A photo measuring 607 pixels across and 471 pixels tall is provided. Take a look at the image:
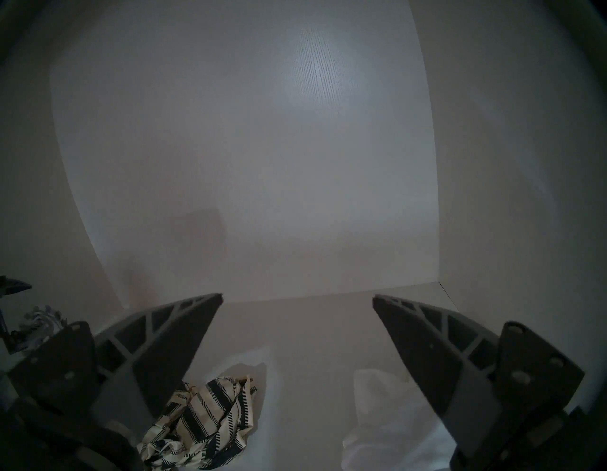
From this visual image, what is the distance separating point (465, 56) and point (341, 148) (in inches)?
9.63

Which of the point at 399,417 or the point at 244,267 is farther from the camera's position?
the point at 244,267

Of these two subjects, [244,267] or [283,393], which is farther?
[244,267]

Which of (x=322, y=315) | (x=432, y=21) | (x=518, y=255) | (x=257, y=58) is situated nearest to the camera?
(x=518, y=255)

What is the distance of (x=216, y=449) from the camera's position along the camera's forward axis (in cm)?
23.2

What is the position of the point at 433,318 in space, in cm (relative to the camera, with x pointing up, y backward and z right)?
(-3.1, -7.8, 4.8)

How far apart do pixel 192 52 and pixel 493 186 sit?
1.869ft

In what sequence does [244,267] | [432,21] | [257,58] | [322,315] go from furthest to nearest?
1. [244,267]
2. [322,315]
3. [257,58]
4. [432,21]

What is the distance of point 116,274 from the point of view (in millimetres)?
648

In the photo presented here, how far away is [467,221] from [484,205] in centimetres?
5.9

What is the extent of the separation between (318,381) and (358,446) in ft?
0.427

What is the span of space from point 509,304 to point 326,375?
0.916 ft

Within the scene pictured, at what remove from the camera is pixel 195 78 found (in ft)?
1.388

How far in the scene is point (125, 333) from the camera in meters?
0.066

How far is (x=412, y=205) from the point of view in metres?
0.448

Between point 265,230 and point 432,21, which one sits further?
point 265,230

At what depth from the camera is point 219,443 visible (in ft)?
0.781

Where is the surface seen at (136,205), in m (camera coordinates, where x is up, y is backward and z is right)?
(0.067, -0.548, -0.417)

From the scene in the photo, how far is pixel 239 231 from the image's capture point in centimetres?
52.9

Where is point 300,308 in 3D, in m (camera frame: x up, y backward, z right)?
(-0.178, -0.525, 0.000)

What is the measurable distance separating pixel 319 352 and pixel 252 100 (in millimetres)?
484

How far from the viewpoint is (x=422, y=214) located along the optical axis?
45.1 centimetres

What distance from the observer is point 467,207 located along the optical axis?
0.335 m
